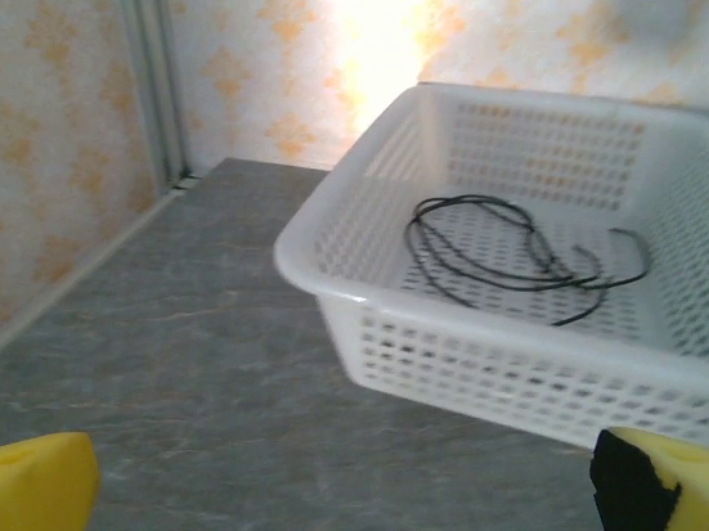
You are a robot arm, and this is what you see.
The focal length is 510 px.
| camera-nearest of the spot at column 164, row 336 and the spot at column 596, row 161 | The spot at column 164, row 336. |
| the spot at column 579, row 431 z-depth | 0.268 metres. |
| the spot at column 601, row 403 depth | 0.240 metres. |
| the spot at column 5, row 115 vs the spot at column 85, row 31 farther | The spot at column 85, row 31. |
| the spot at column 431, row 282 camera range | 0.392 metres. |
